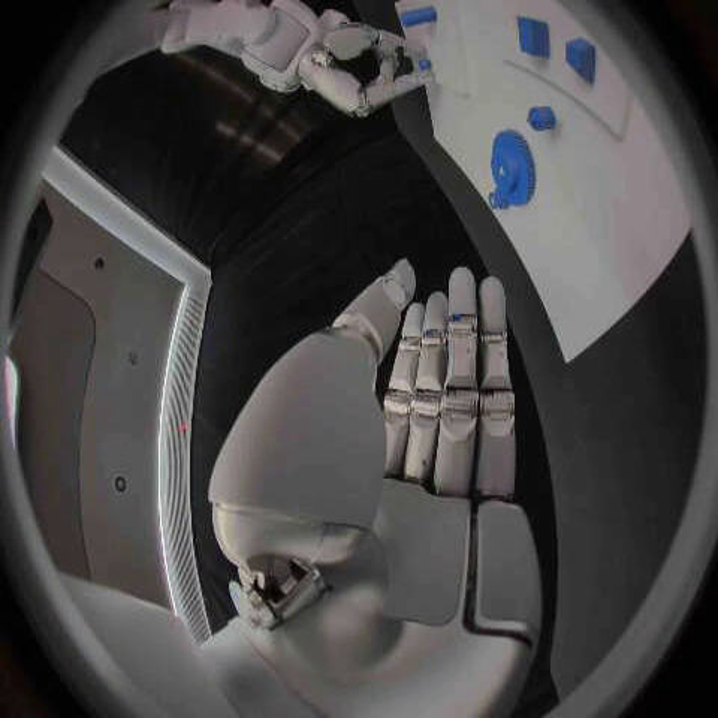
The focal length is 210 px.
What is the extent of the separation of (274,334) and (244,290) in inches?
16.85

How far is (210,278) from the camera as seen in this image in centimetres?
134.6

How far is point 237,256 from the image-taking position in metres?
1.248

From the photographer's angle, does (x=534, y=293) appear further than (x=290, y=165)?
No

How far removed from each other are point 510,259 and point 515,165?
0.140 meters

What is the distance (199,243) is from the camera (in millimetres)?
1148

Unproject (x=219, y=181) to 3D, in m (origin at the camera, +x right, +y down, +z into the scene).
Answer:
(-0.874, -0.871, 0.875)

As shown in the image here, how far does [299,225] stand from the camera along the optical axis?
102.1 centimetres

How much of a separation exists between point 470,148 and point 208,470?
167.4 centimetres

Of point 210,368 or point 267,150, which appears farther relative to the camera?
point 210,368

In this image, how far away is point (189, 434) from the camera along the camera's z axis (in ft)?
3.903

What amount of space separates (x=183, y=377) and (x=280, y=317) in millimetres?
1035

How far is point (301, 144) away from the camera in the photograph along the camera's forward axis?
0.864 metres

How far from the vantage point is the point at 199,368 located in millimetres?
1257

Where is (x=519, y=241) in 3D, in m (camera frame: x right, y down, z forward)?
(0.179, -0.108, 0.176)

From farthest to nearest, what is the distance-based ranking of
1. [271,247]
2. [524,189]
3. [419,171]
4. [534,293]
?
[271,247]
[419,171]
[534,293]
[524,189]

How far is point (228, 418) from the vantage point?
3.408 ft

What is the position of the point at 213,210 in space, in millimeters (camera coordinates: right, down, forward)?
(-998, -802, 1003)

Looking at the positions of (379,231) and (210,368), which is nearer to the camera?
(379,231)

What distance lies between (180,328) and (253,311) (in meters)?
0.787

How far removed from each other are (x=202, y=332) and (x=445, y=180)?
172.6 centimetres

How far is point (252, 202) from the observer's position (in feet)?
3.491

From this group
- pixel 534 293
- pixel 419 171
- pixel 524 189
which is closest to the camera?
pixel 524 189
